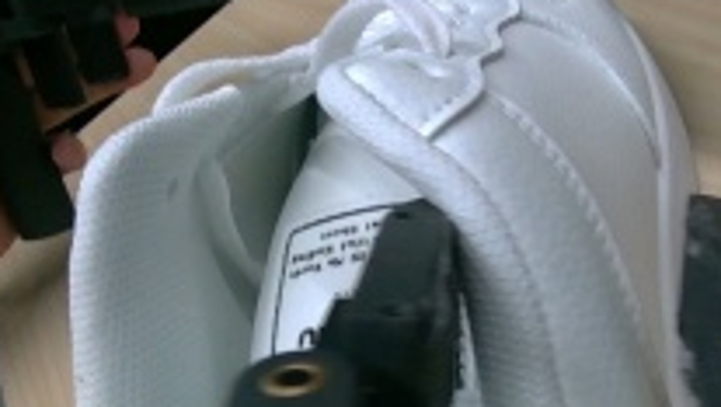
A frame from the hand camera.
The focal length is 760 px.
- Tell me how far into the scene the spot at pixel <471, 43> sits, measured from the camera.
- 6 inches.
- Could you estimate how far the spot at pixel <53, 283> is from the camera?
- 15 inches.
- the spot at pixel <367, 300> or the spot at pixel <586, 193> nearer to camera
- The spot at pixel <367, 300>.
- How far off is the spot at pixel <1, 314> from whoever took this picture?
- 15 inches.
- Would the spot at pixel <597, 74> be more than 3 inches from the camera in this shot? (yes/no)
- Yes.
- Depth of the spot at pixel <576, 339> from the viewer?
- 4 inches.
